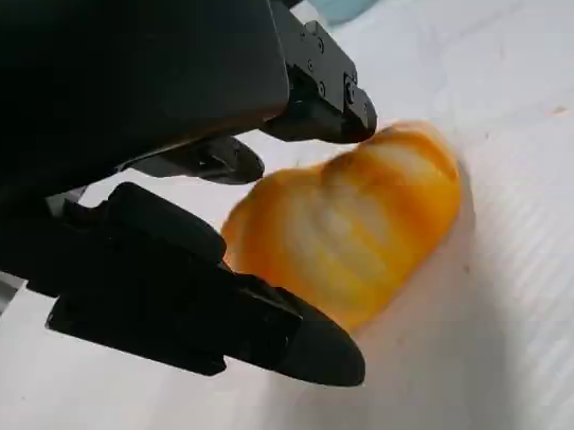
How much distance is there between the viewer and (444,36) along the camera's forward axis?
0.270m

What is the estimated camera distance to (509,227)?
151 mm

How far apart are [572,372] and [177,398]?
0.571ft

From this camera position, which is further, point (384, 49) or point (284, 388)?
point (384, 49)

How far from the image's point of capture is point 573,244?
132 mm

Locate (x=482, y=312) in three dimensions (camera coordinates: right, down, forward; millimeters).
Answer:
(65, 33, 137)

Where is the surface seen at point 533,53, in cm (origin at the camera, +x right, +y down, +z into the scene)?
(12.2, -8.0, 20.3)

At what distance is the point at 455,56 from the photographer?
24.6cm

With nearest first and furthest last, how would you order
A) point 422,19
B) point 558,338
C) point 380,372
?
1. point 558,338
2. point 380,372
3. point 422,19

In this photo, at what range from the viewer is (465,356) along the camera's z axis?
13.1 cm

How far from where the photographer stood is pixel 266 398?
17.3 cm

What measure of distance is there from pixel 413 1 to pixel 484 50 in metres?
0.138

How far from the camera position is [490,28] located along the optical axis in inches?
9.54

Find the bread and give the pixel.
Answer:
(359, 226)

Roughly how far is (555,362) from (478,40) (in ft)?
0.644

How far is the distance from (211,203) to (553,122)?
0.792 feet

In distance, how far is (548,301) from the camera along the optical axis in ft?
0.414

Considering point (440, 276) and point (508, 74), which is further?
point (508, 74)
